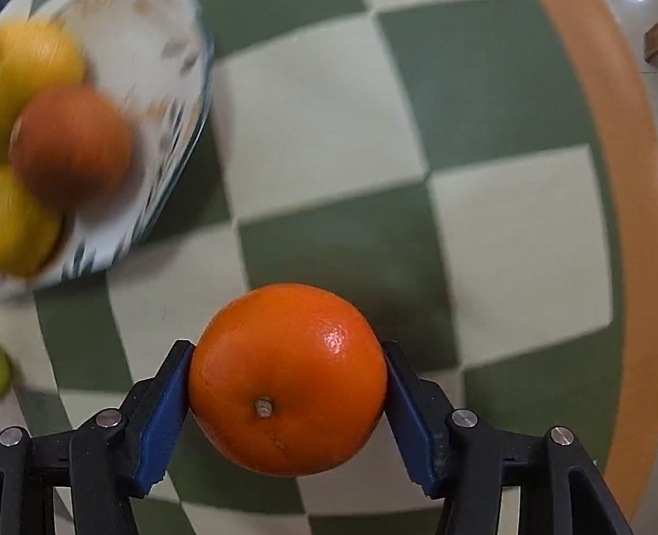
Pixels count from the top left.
Query: Point to a plate, then give the depth in meters. Not visible? Then just say "can't see it".
Result: (150, 38), 0.126 metres
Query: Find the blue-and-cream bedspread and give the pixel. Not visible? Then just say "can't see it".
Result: can't see it
Query: Measure the straight-line distance from the spot at (195, 296) to the spot at (354, 156).
Result: 0.088 metres
Query: At which pixel can you see an orange, and how far away, in meters? Not visible? Then just say "can't see it".
Result: (287, 377), 0.083 metres
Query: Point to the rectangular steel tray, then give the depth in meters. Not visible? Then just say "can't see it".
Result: can't see it
